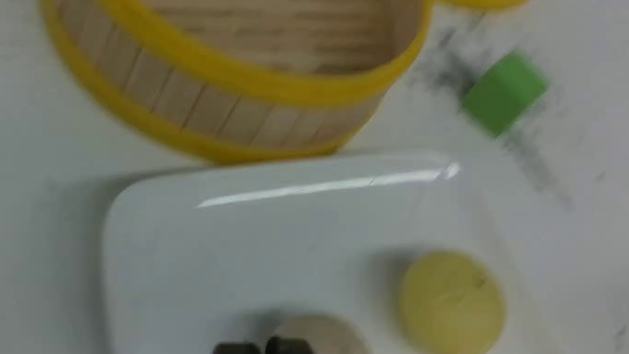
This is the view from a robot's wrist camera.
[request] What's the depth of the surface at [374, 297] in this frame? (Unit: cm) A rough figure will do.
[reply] 44 cm
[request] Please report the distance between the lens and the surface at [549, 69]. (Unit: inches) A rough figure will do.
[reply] 25 in
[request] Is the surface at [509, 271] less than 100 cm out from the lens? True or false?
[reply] true
